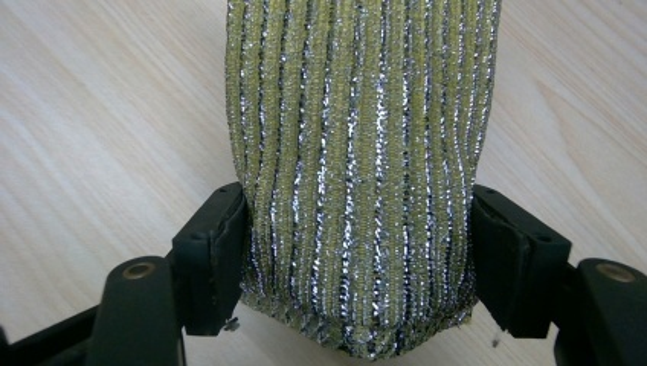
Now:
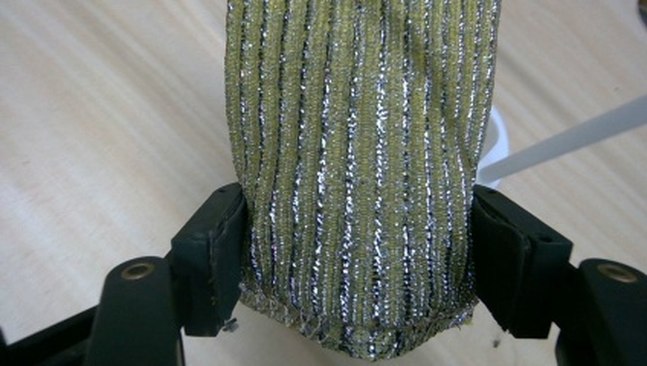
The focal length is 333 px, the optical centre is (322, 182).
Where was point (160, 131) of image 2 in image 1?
out of view
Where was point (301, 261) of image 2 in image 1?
moved
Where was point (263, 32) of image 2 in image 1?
moved
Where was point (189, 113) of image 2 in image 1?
out of view
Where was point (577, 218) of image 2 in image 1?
out of view
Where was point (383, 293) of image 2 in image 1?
moved
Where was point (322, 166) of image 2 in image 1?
moved
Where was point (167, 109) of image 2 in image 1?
out of view
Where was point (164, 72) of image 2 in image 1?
out of view
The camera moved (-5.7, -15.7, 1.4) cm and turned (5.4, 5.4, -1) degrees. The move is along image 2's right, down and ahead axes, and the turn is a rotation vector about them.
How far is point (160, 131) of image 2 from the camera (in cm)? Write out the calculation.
In image 1: out of view, so can't triangulate
Depth ~ 15.8 cm
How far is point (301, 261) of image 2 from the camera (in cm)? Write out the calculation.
In image 1: it moved, so can't triangulate
Depth ~ 7.6 cm
